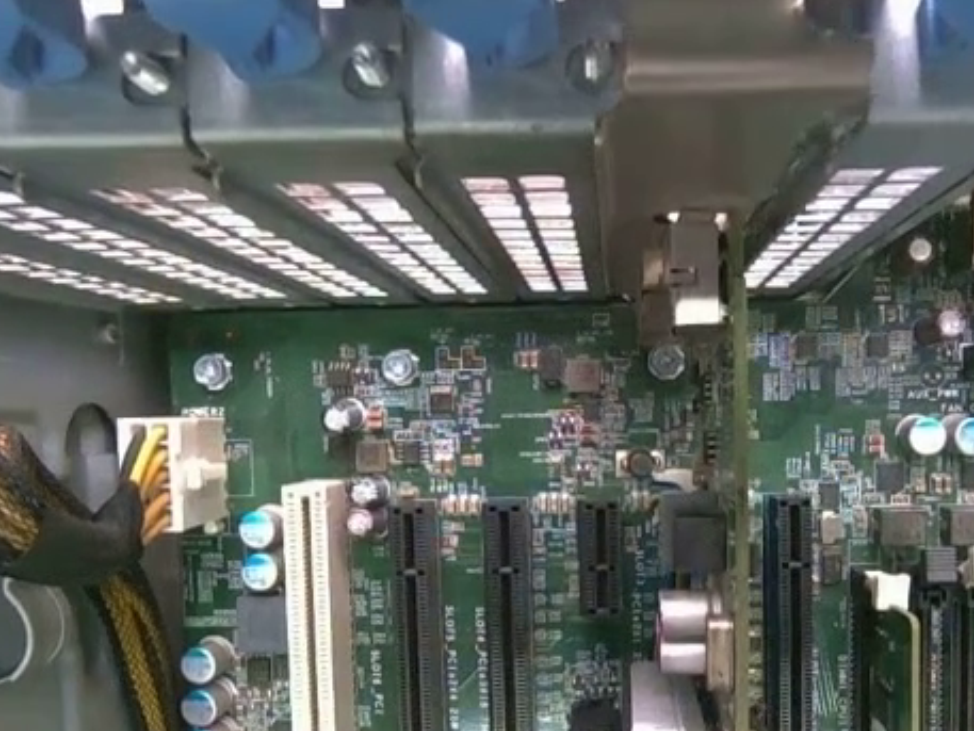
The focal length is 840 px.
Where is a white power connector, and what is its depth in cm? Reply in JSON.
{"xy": [199, 499], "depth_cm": 17.4}
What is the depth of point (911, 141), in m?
0.082
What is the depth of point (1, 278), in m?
0.134
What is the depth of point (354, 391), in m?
0.187
